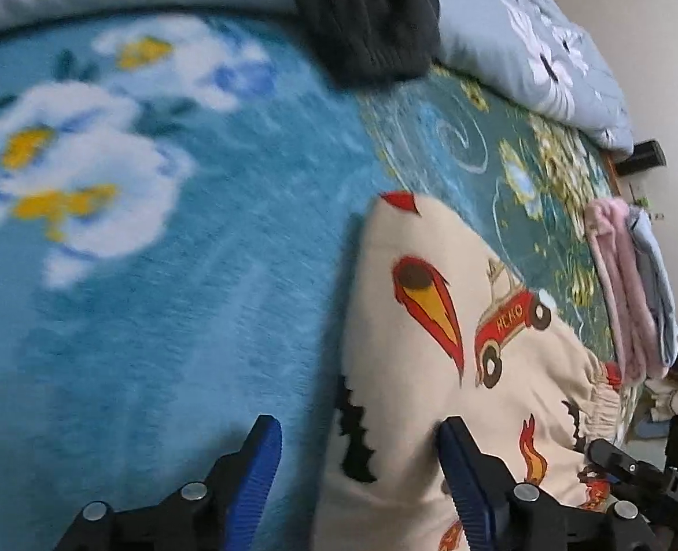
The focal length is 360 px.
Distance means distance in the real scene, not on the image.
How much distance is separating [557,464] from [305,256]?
0.684 ft

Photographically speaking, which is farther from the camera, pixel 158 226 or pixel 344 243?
pixel 344 243

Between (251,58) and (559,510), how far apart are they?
23.4 cm

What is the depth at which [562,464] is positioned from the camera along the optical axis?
0.18 meters

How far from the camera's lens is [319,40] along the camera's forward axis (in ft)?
0.59

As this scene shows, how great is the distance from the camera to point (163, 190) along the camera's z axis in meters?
0.13

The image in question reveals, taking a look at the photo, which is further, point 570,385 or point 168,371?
point 570,385

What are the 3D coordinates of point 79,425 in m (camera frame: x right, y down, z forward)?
(-0.096, 0.050, 0.095)

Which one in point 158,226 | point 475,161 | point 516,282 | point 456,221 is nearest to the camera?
point 158,226

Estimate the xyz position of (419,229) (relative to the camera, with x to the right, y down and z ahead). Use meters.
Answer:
(0.036, -0.021, 0.155)

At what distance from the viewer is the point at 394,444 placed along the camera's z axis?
0.11 m

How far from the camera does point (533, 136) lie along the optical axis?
391mm

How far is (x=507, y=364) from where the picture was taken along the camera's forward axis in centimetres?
17.3

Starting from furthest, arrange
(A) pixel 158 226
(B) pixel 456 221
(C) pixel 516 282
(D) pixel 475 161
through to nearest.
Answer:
(D) pixel 475 161 → (C) pixel 516 282 → (B) pixel 456 221 → (A) pixel 158 226

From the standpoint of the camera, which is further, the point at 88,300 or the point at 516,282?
the point at 516,282

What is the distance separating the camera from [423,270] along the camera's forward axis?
146 millimetres

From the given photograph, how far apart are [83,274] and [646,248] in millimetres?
603

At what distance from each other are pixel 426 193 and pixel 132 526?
227 millimetres

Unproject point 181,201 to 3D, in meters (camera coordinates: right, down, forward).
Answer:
(-0.066, -0.033, 0.137)

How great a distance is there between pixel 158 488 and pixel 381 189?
0.610 ft

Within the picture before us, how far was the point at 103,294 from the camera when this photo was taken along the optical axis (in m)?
0.11

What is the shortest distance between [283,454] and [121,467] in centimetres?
6.9

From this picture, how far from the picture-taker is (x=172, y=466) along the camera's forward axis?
0.357 feet
